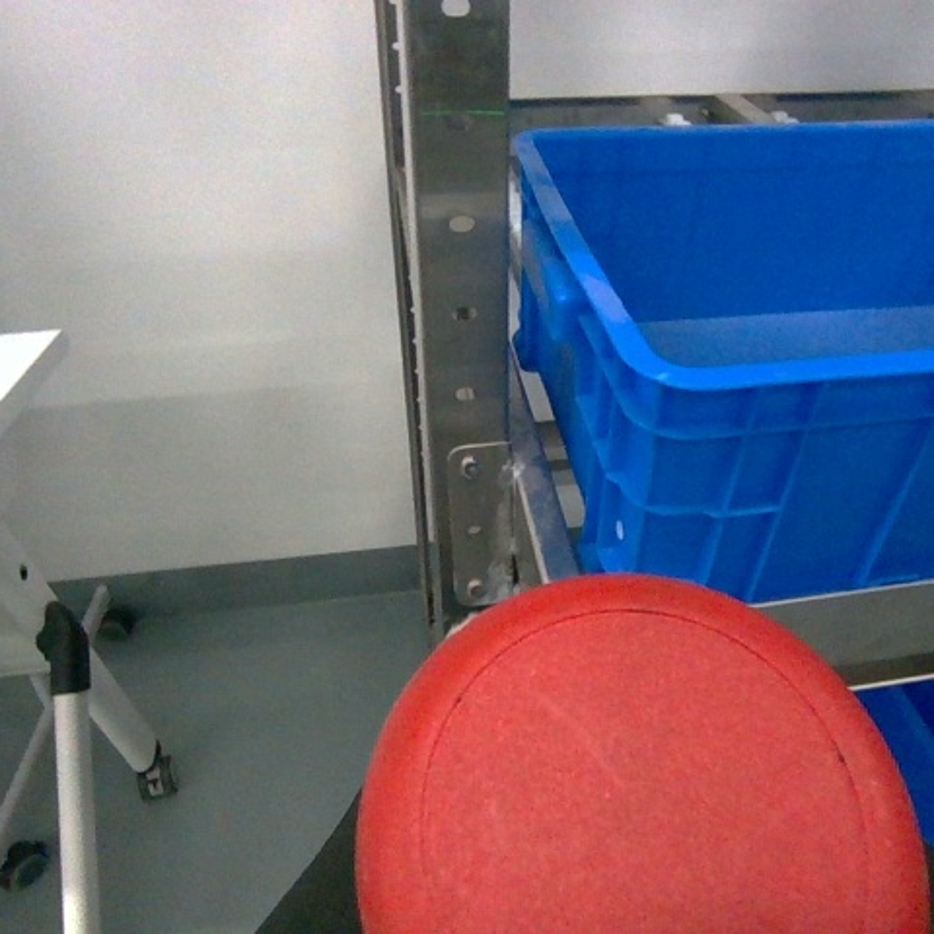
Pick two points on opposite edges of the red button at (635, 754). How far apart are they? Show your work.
Real size ~ 4.6 cm
Edge pixels: (374, 754), (890, 754)
Apparent size = 890 - 374 = 516 px
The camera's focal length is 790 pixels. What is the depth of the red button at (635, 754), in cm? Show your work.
Distance from the camera = focal length * real size / apparent size = 790 * 4.6 / 516 = 7.0 cm
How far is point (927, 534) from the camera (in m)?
0.408
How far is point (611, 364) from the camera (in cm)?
36.0
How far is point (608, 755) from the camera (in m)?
0.066
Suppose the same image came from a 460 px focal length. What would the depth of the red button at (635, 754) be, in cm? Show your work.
Distance from the camera = focal length * real size / apparent size = 460 * 4.6 / 516 = 4.1 cm
